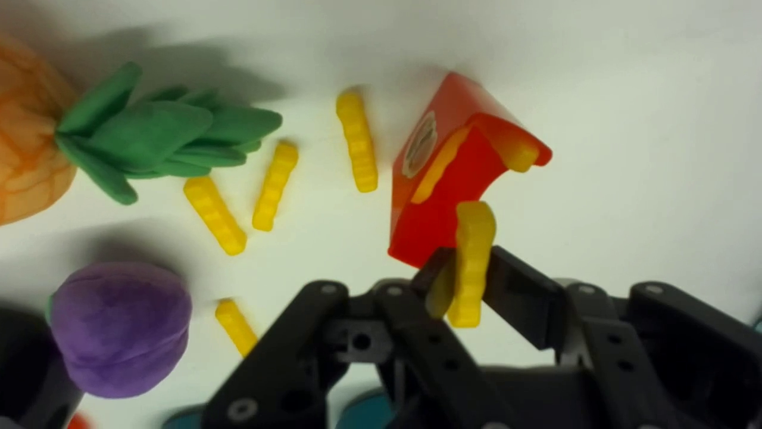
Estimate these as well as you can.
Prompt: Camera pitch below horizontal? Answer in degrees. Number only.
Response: 52

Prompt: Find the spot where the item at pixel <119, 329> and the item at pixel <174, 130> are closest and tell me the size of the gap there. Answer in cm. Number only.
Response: 7.4

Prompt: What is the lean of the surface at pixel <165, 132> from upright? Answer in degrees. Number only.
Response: 59

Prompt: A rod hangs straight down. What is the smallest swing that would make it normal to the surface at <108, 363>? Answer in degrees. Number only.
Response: 9

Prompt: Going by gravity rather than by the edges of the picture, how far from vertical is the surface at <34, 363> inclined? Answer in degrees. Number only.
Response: 7

